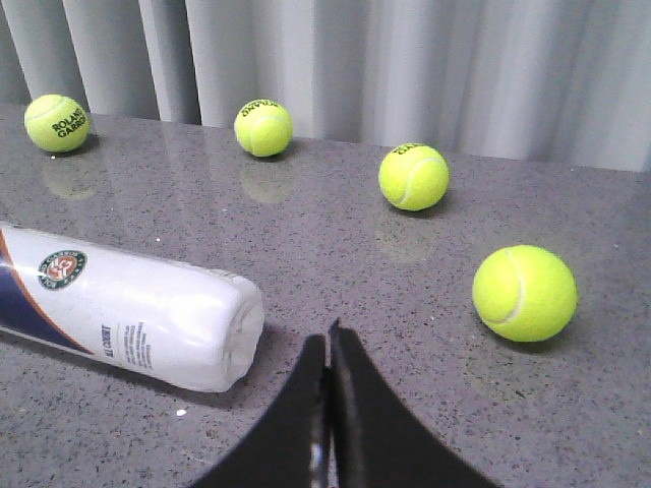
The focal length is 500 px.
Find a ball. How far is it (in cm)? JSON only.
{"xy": [525, 295], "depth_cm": 32.2}
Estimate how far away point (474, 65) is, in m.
0.580
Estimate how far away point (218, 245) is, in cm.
44.7
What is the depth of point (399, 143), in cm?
63.7
